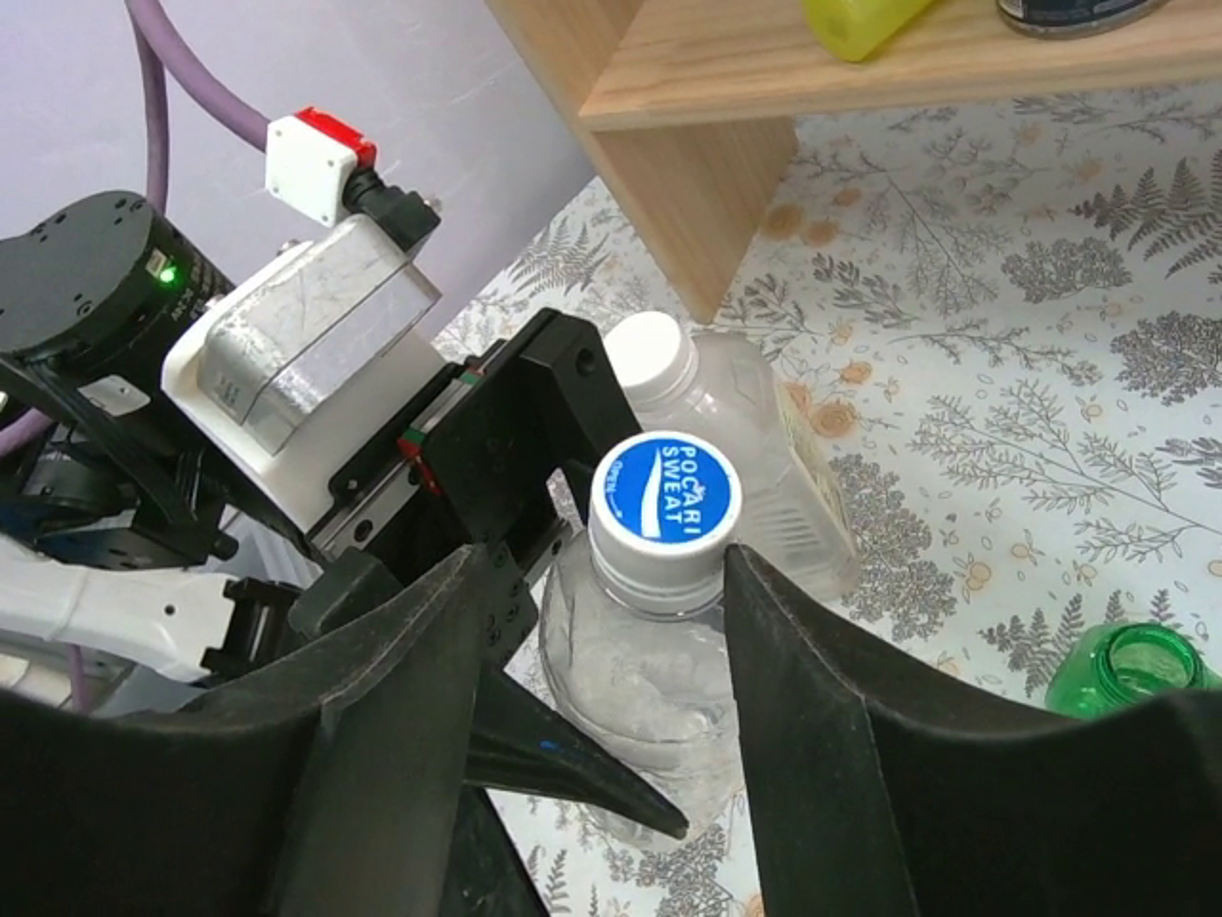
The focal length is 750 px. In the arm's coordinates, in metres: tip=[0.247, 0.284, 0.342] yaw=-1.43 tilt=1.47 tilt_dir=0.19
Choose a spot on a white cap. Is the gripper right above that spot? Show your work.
White cap: at (669, 491)
Going straight down, the gripper lands at: (604, 563)
Gap right in the image ≈ 0.016 m
Gap up in the image ≈ 0.009 m
Image right, in the arm's axes = (cos(yaw), sin(yaw)) = (cos(-1.43), sin(-1.43)) = (0.140, -0.990)
Image up, in the arm's axes = (-sin(yaw), cos(yaw)) = (0.990, 0.140)
Move = gap right * image right + gap up * image up = 0.016 * (0.140, -0.990) + 0.009 * (0.990, 0.140) = (0.011, -0.015) m
New position = tip + move = (0.247, 0.284) + (0.011, -0.015) = (0.258, 0.269) m
Distance to move = sqrt(0.011^2 + (-0.015)^2) = 0.019 m
Lined up (within 0.02 m)? 0.019 < 0.02, so yes
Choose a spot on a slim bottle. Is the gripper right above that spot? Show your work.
Slim bottle: at (634, 625)
Going straight down, the gripper lands at: (604, 563)
Gap right in the image ≈ -0.007 m, ignoring height (the point only appears right of the landing spot because of the viewpoint)
Gap up in the image ≈ -0.003 m
Image right, in the arm's axes = (cos(yaw), sin(yaw)) = (cos(-1.43), sin(-1.43)) = (0.140, -0.990)
Image up, in the arm's axes = (-sin(yaw), cos(yaw)) = (0.990, 0.140)
Move = gap right * image right + gap up * image up = -0.007 * (0.140, -0.990) + (-0.003) * (0.990, 0.140) = (-0.004, 0.007) m
New position = tip + move = (0.247, 0.284) + (-0.004, 0.007) = (0.243, 0.291) m
Distance to move = sqrt((-0.004)^2 + 0.007^2) = 0.008 m
Lined up (within 0.02 m)? 0.008 < 0.02, so yes
